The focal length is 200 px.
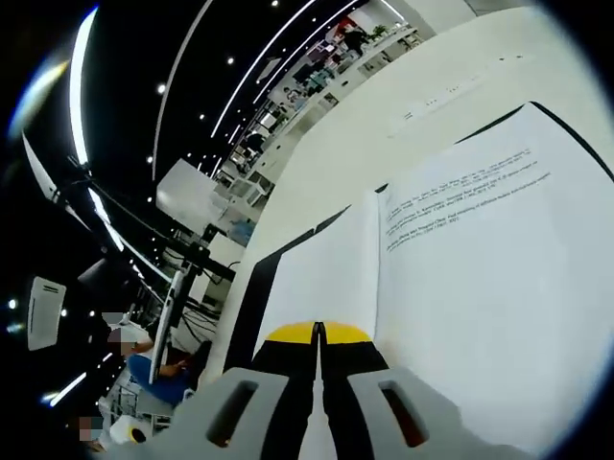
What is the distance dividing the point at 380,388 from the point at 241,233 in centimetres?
376.6

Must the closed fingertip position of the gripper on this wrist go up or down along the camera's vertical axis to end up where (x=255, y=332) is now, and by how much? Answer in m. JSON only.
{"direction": "down", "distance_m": 0.079}

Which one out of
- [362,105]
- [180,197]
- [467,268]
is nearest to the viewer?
[467,268]

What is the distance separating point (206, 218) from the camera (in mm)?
3793

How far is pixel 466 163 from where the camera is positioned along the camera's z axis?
117mm

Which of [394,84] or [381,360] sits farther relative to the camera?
[394,84]

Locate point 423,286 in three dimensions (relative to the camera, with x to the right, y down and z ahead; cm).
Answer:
(6.5, 3.1, 10.7)

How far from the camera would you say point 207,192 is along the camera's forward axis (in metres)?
3.92

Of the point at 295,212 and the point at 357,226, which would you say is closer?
the point at 357,226

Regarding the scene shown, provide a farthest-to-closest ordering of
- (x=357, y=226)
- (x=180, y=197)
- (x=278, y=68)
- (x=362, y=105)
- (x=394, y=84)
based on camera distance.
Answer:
(x=278, y=68) > (x=180, y=197) > (x=362, y=105) > (x=394, y=84) > (x=357, y=226)

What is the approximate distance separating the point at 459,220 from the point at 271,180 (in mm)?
2790

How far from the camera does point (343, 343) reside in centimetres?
8.3

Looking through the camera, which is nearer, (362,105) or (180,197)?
(362,105)

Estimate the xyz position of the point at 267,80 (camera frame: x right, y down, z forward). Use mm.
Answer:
(-1401, -4495, 4554)

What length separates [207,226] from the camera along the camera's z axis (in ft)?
13.06

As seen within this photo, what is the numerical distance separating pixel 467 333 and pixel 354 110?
1.880 feet

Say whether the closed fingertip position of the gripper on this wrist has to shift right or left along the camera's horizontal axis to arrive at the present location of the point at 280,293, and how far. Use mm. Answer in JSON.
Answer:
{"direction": "left", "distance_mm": 50}

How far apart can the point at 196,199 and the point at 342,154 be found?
4.29 m

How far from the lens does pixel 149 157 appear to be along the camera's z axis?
2555mm

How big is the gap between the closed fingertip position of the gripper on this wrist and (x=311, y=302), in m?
0.07

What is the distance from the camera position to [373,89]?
1.549 ft

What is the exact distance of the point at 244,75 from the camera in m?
3.65

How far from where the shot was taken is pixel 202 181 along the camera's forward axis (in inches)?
156.06

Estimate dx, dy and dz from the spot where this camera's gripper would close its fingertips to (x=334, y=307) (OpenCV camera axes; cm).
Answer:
(1.2, 0.1, 4.0)

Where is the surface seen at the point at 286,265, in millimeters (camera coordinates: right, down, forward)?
(-41, 45, 288)

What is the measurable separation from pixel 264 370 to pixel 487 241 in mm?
127

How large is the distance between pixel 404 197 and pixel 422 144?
8.9cm
